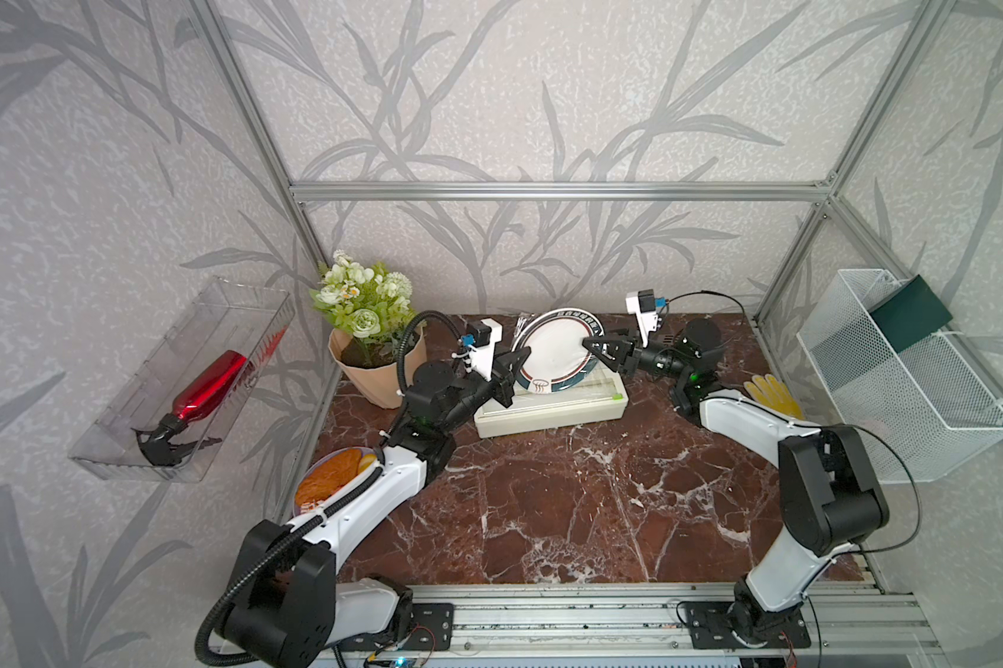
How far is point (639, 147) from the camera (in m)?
0.92
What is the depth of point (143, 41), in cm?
63.1
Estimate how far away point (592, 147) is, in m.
0.92
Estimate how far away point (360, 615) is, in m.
0.57
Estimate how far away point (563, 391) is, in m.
0.82
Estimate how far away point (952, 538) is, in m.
0.71
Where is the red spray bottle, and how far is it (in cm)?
(162, 445), 59.6 cm
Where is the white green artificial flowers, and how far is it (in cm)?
(365, 302), 86.9 cm
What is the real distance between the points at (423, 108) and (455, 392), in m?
0.59
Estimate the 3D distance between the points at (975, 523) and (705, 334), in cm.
51.1
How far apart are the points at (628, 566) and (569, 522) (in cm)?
13.3
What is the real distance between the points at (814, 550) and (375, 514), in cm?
50.5
